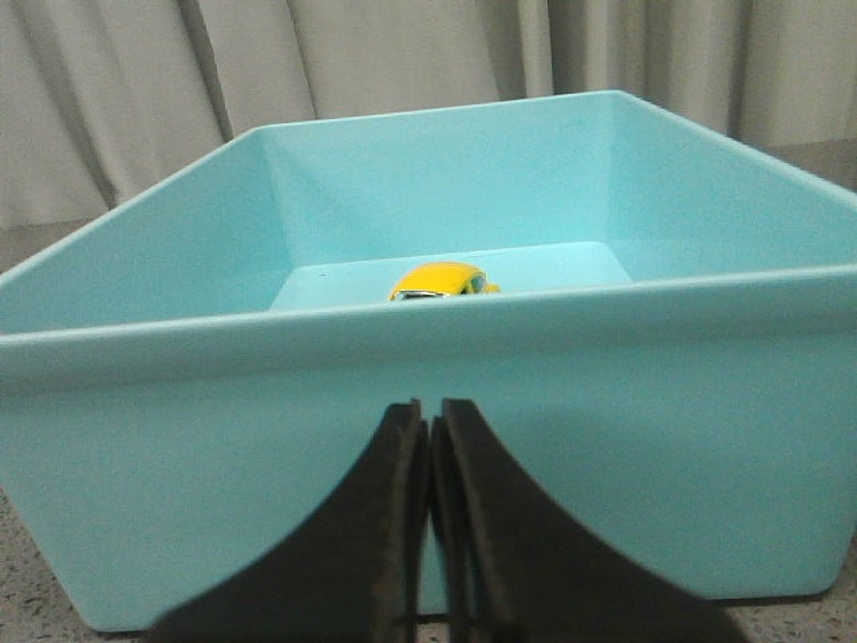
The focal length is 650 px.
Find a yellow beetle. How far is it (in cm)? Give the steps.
Pixel: (442, 277)
Endpoints: (397, 283), (485, 275)
Size in the image = √((485 - 397)² + (283 - 275)²) = 88 px
Actual size ≈ 4.5 cm
Depth = focal length × actual size / size in the image = 650 × 4.5 / 88 = 33.2 cm
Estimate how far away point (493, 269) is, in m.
0.41
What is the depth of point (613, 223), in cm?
41.5
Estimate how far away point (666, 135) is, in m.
0.32
